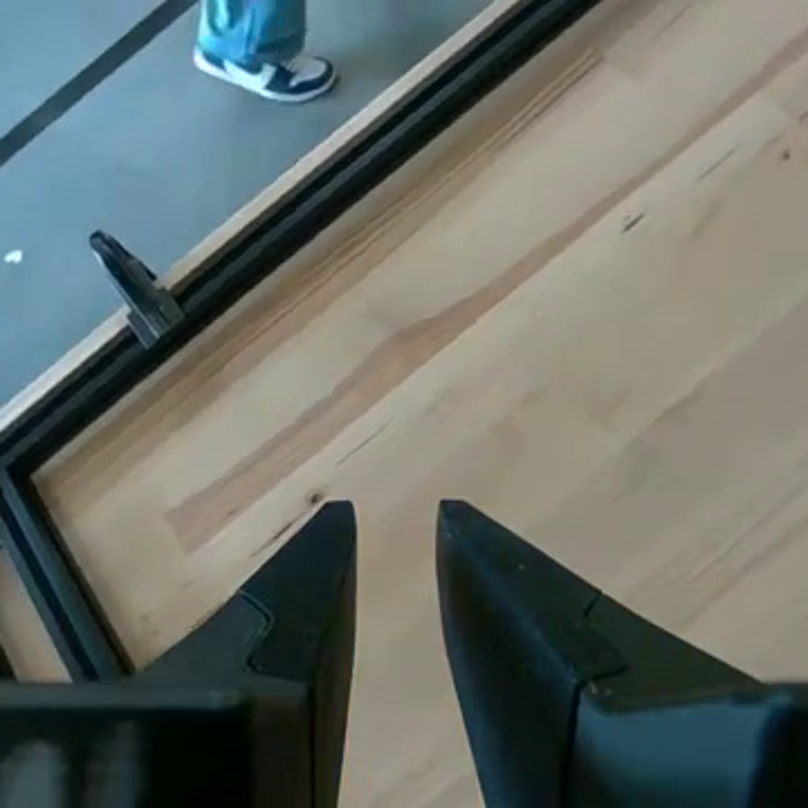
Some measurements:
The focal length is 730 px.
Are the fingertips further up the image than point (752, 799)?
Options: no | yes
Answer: yes
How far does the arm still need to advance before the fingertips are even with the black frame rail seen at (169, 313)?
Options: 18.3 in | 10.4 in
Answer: 10.4 in
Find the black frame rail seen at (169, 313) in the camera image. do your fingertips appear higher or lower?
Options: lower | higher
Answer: lower
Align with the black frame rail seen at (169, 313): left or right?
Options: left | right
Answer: left
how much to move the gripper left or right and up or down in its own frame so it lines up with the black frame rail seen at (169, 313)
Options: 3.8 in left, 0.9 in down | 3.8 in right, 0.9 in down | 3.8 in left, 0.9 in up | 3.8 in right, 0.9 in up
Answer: 3.8 in left, 0.9 in down
